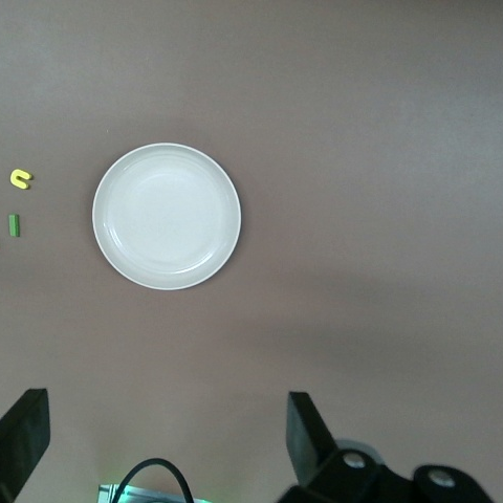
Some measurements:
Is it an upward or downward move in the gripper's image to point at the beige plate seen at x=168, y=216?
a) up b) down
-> a
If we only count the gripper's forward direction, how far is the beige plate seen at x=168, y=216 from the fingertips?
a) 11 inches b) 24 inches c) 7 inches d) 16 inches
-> d
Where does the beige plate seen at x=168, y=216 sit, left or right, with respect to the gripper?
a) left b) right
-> a
